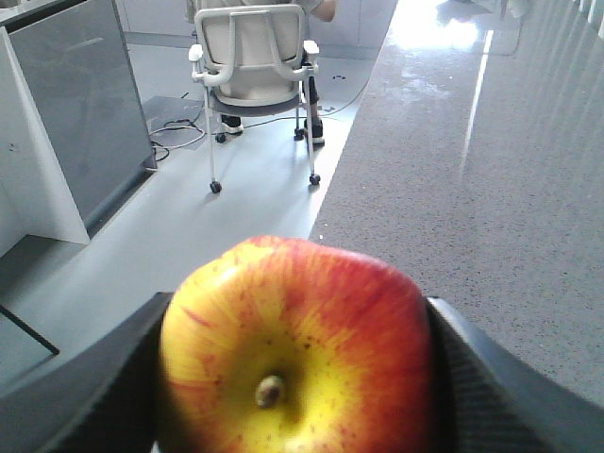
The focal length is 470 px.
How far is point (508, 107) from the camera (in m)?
1.122
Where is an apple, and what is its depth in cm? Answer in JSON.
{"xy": [297, 350], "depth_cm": 9.8}
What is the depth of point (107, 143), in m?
2.138
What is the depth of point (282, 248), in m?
0.105
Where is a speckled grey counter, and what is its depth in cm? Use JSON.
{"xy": [491, 170], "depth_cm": 90.3}
